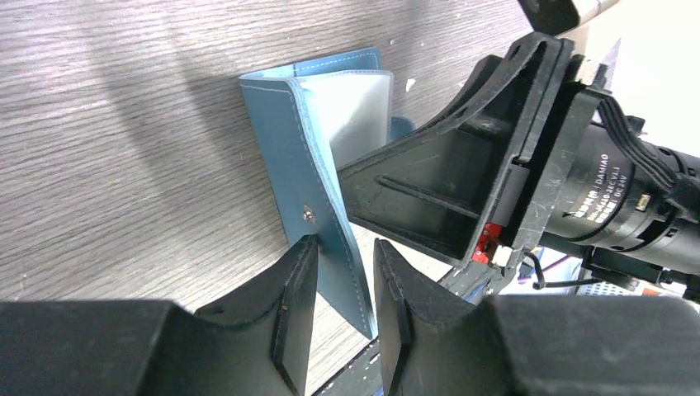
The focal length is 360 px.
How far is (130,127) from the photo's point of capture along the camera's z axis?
0.135 m

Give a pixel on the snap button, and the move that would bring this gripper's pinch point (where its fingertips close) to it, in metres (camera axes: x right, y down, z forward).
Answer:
(308, 213), offset (-0.014, -0.012, 0.001)

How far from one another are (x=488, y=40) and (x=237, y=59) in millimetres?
222

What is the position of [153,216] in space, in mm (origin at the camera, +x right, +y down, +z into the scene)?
(-83, 8, 150)

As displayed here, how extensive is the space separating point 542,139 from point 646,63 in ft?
1.946

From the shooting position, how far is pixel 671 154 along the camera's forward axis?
0.528 feet

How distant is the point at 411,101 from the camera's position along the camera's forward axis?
9.63 inches

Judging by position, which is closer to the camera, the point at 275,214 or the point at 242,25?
the point at 242,25

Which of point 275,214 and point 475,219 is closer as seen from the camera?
point 475,219

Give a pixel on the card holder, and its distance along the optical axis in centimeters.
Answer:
(281, 140), 14.1 centimeters

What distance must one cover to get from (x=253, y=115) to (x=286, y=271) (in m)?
0.084

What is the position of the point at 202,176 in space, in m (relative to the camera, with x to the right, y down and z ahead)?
(-0.066, -0.010, 0.160)

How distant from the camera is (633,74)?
576mm

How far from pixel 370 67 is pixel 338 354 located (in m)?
0.203

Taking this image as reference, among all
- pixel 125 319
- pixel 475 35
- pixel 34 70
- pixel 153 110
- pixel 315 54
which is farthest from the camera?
pixel 475 35

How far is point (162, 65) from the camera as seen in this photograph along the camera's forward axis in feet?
0.449

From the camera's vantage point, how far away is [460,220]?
0.545ft

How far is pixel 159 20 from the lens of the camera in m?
0.132

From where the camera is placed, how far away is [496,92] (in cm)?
14.4
